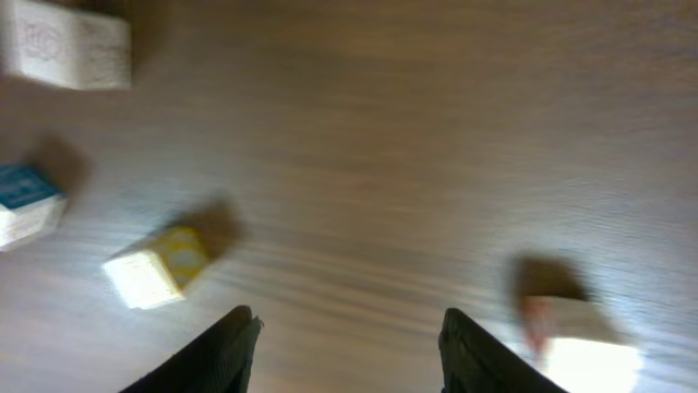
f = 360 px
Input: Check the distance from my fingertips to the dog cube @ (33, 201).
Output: 20.3 centimetres
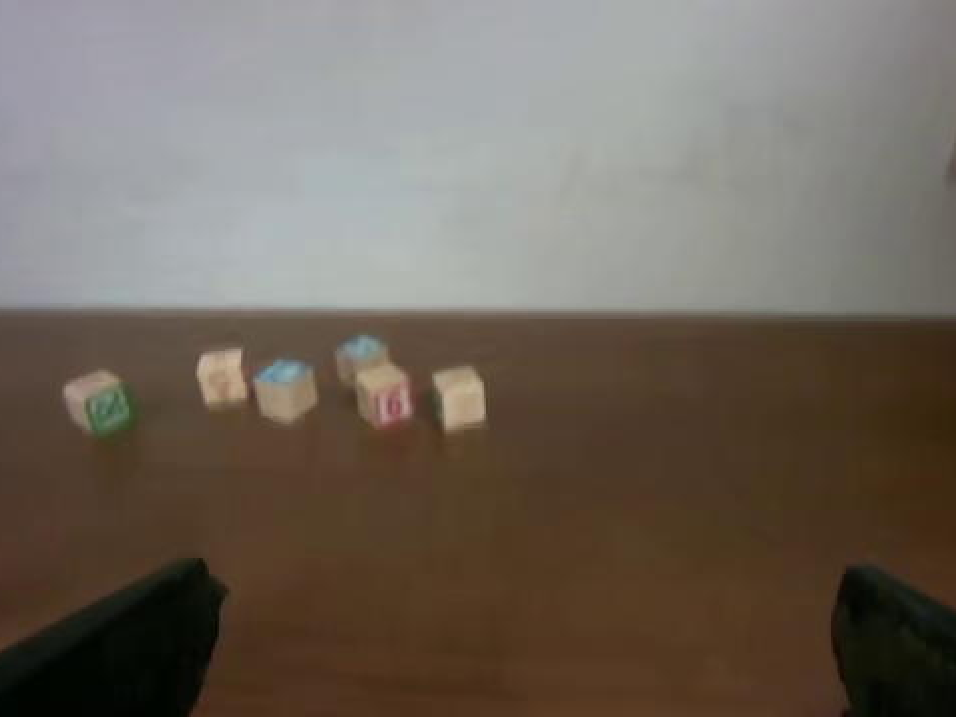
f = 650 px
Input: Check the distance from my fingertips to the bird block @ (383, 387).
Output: 36.7 centimetres
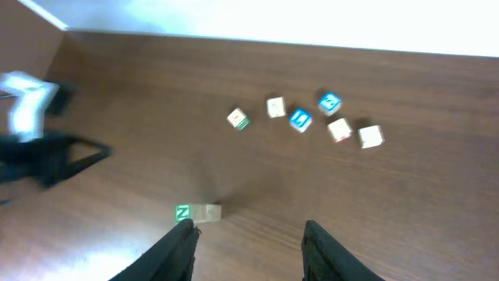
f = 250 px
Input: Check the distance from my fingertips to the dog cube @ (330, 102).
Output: 43.2 centimetres
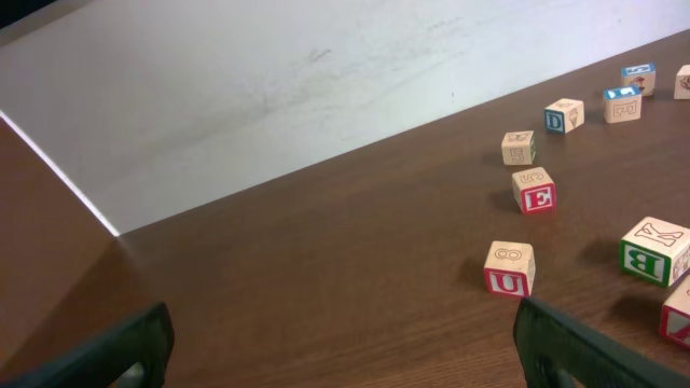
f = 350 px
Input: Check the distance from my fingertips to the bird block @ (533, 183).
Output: 29.5 centimetres
